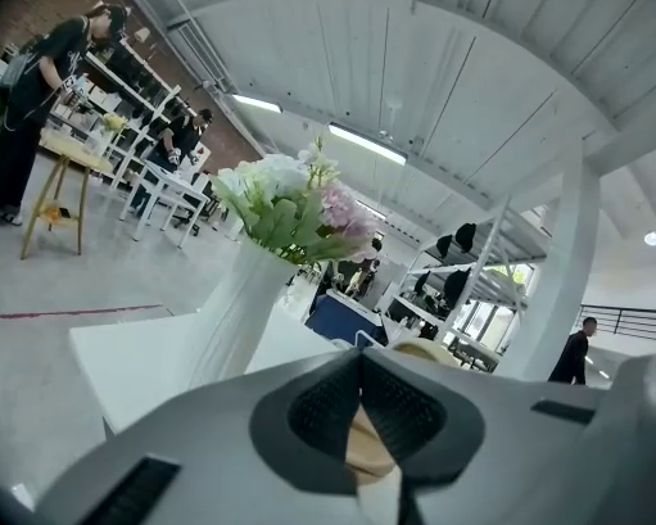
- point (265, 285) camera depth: 0.210 meters.
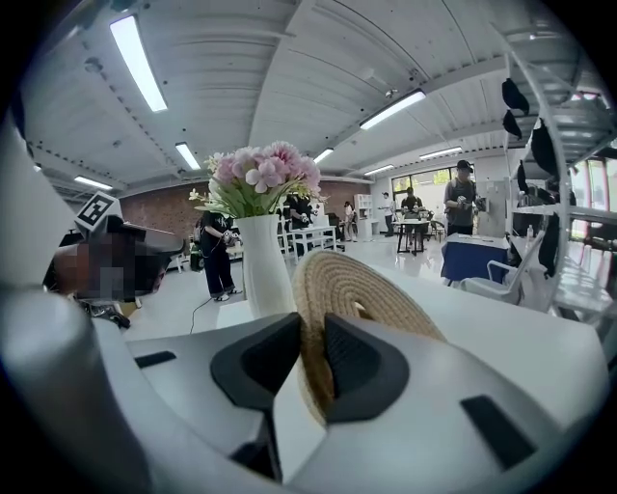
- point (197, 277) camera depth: 2.825 meters.
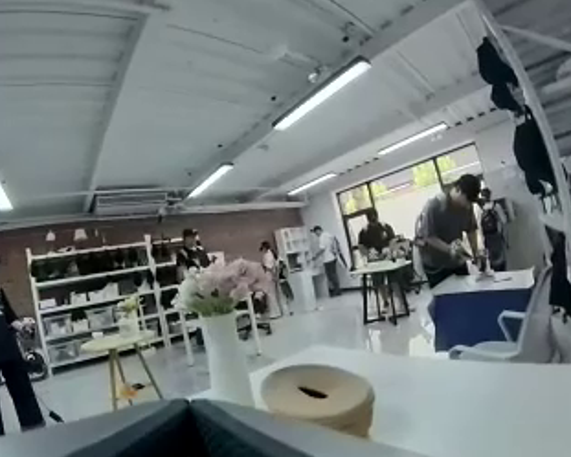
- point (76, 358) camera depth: 3.033 meters.
